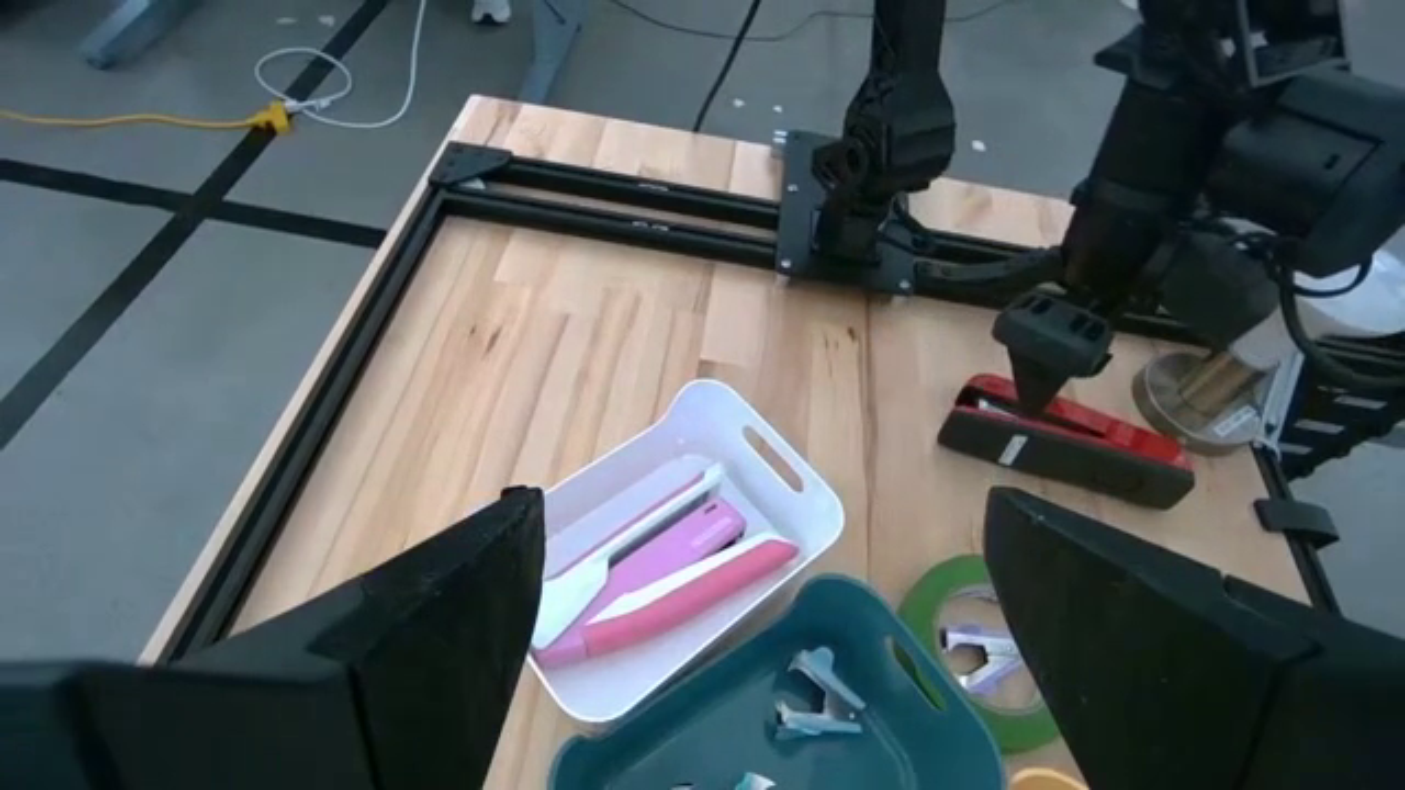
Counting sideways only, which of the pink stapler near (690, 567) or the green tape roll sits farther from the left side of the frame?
the green tape roll
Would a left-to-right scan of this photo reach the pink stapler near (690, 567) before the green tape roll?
yes
